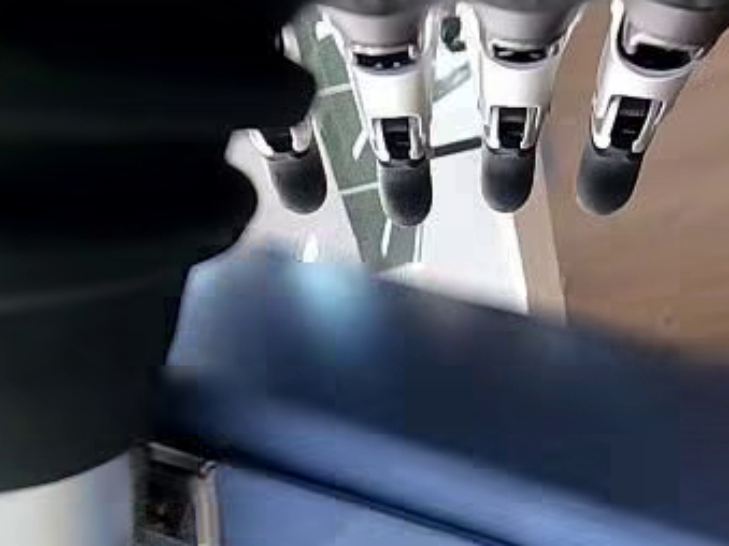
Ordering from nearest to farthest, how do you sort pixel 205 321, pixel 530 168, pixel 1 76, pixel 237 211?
pixel 1 76 < pixel 237 211 < pixel 205 321 < pixel 530 168

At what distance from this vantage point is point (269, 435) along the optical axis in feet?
0.309

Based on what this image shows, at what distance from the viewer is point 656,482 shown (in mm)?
92

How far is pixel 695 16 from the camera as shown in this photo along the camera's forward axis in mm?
106

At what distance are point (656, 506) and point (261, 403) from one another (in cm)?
5.7

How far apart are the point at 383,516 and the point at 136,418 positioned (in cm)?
3.8

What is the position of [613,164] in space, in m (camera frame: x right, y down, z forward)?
(0.057, -0.025, 0.161)

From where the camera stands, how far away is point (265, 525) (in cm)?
9.8

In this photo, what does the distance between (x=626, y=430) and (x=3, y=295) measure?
0.264ft

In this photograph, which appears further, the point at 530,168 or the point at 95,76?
the point at 530,168

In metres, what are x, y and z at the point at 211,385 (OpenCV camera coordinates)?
(-0.022, 0.016, 0.098)

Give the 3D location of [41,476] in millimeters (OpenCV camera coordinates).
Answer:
(-31, 19, 63)

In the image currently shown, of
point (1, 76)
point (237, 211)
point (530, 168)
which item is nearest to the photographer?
point (1, 76)

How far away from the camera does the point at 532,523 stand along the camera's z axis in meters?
0.089

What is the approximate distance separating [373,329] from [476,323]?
0.019 meters

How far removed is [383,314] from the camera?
118 mm

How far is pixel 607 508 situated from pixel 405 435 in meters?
0.030

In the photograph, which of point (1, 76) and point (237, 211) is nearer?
point (1, 76)

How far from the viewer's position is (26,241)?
0.176 ft

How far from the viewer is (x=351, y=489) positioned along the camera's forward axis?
9.3 centimetres

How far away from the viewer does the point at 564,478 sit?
0.092 m

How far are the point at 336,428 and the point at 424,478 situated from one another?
0.046 ft

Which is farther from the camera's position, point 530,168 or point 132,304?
point 530,168
